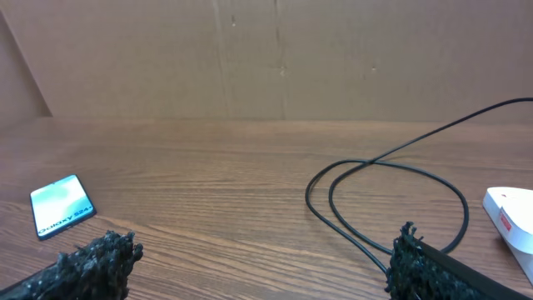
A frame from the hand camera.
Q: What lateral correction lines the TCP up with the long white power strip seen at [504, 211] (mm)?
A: 240 millimeters right
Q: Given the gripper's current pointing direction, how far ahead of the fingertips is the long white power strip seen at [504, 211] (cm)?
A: 14.9 centimeters
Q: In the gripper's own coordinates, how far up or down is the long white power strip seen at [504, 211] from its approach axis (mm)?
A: 98 millimeters down
